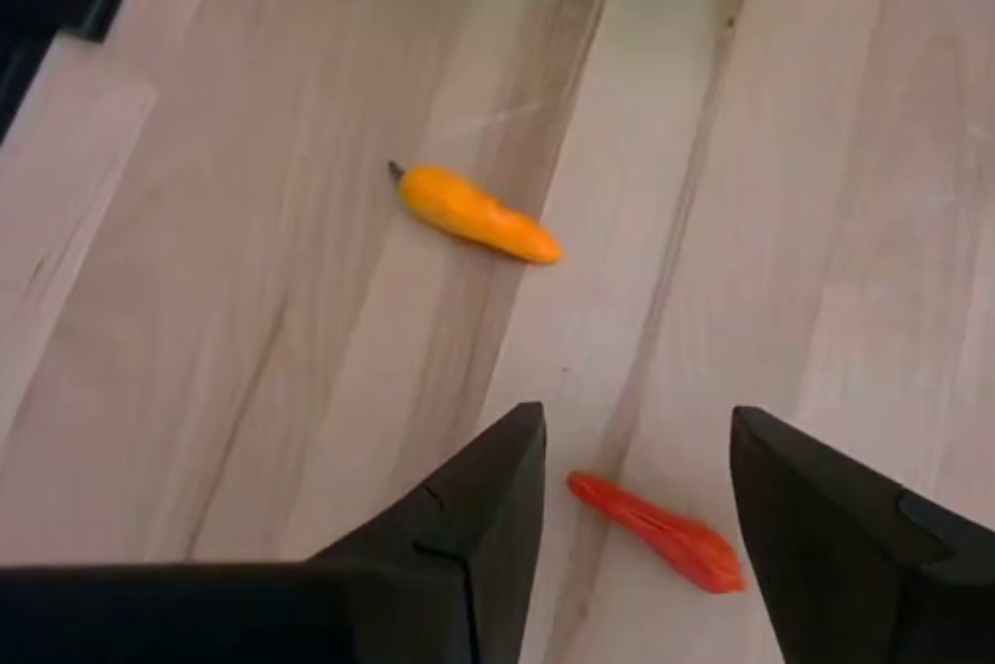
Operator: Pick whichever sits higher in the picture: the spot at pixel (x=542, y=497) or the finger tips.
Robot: In the picture, the finger tips appear higher than the spot at pixel (x=542, y=497).
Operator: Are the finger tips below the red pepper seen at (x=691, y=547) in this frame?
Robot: No.
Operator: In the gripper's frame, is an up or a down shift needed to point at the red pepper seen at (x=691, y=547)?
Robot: Go down.
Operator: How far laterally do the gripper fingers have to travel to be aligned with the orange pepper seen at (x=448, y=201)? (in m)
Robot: About 0.053 m to the left.
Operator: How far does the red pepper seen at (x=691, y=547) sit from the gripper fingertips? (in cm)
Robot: approx 8.6 cm
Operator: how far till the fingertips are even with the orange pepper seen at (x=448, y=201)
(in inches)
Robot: I'd say 3.9 in.
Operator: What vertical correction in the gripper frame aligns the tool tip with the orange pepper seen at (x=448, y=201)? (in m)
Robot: Go 0.021 m up.
